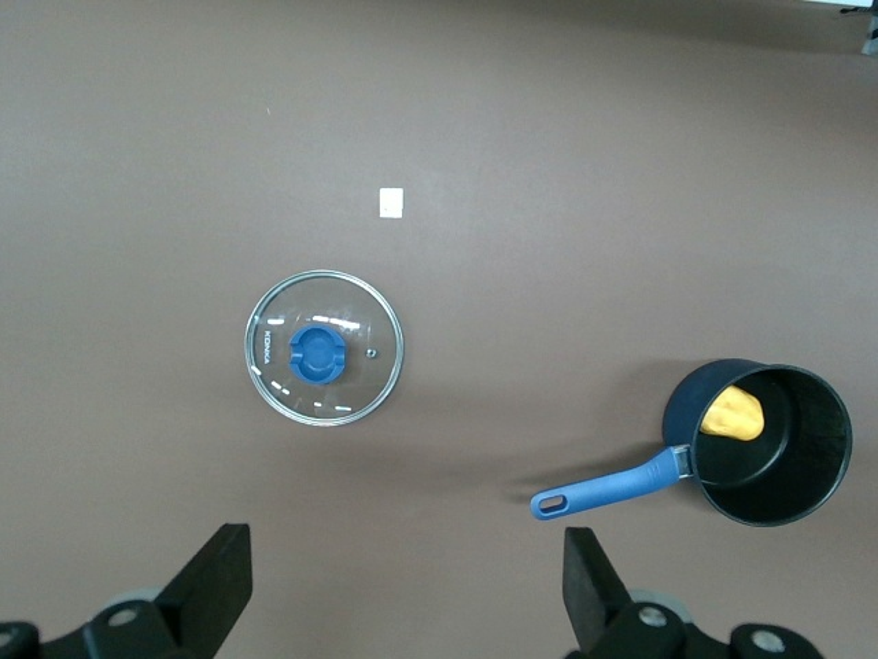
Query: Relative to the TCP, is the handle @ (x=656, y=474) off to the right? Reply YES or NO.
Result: YES
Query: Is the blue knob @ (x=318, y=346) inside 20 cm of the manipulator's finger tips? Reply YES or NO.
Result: NO
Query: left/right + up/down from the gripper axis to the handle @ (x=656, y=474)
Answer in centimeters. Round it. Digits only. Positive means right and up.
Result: [22, -11]
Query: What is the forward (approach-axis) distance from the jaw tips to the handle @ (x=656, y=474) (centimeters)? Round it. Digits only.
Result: 36
